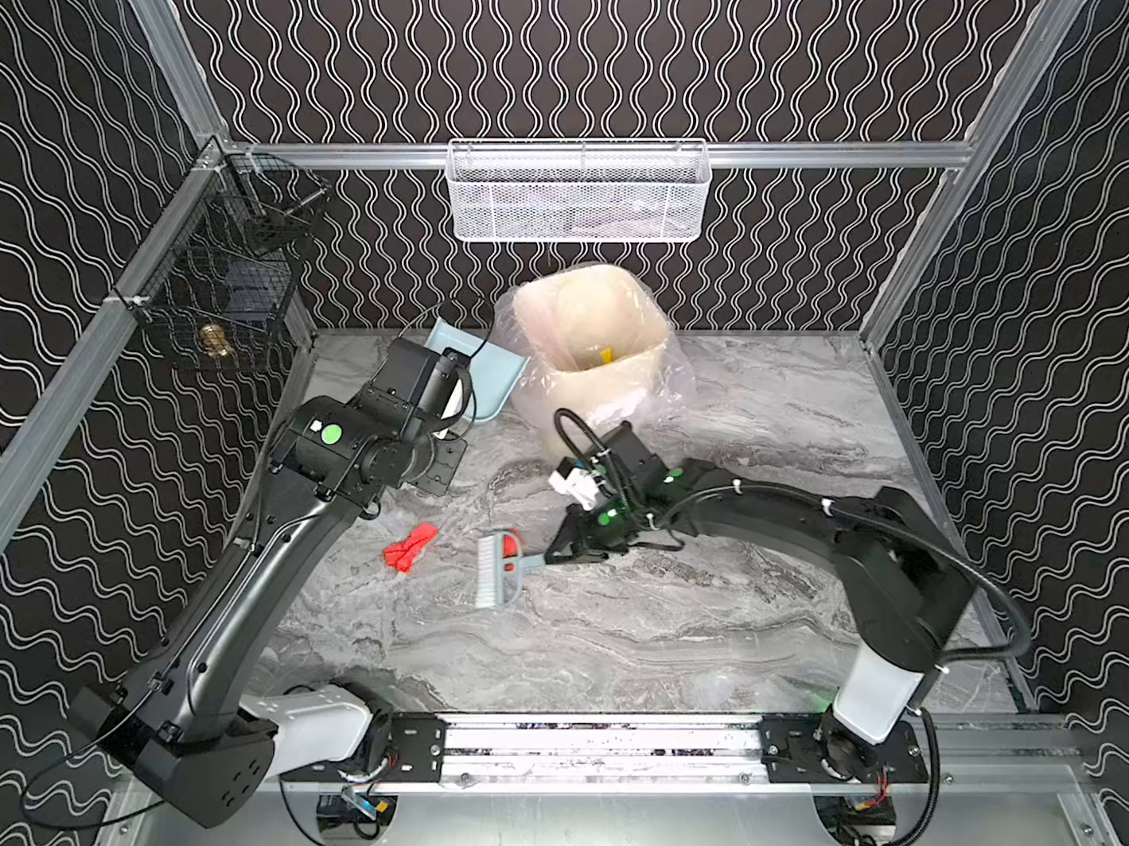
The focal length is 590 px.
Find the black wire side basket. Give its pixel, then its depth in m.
(224, 282), 0.932 m
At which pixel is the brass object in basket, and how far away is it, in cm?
(215, 339), 83.2 cm
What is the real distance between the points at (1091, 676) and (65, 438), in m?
1.217
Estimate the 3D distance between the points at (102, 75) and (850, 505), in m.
0.956
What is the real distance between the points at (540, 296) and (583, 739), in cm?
62.9
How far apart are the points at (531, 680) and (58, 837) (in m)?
0.545
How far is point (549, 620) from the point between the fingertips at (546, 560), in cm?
10.3
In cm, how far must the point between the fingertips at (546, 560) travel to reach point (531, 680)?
16.3
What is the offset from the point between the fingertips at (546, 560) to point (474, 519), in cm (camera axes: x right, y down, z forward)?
-12.0, -2.9, 13.9
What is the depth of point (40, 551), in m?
0.630
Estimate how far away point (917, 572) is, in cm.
50.5
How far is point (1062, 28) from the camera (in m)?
0.791
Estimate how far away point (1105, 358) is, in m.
0.716
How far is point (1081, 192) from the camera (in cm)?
76.2
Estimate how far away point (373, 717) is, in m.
0.651
